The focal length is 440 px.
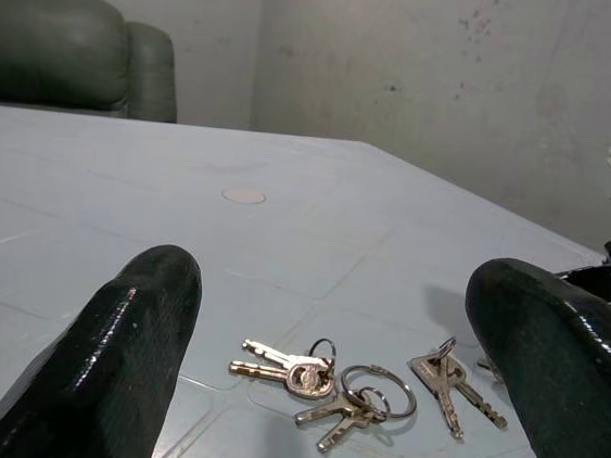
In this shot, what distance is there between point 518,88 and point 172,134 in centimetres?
60.5

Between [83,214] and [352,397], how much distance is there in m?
0.287

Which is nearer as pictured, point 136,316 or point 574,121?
point 136,316

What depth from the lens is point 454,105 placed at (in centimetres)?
87.5

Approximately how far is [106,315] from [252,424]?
0.154m

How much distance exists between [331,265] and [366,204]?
192 mm

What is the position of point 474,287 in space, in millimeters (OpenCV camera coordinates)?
(39, 13, 100)

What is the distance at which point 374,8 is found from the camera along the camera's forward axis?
3.472ft

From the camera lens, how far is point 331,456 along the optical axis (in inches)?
7.55

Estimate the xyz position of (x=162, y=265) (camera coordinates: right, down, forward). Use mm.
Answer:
(-29, 7, 87)

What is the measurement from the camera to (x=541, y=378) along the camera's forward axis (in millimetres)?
75

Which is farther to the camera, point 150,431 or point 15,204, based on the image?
point 15,204

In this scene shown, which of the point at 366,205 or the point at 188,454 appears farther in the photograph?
the point at 366,205

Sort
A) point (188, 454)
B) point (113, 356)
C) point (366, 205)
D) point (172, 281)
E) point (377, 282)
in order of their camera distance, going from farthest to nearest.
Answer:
1. point (366, 205)
2. point (377, 282)
3. point (188, 454)
4. point (172, 281)
5. point (113, 356)

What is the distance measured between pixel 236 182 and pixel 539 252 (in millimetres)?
355

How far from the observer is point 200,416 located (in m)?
0.201

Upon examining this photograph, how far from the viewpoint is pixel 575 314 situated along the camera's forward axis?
0.230 feet

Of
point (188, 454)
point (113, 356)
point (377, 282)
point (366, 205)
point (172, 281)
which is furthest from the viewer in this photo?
point (366, 205)

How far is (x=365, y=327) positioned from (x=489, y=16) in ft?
2.473

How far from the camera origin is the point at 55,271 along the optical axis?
290mm

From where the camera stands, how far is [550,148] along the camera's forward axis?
2.348 ft

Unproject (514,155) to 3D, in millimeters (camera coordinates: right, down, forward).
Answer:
(375, -131, 778)

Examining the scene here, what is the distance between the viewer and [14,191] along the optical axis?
15.88 inches
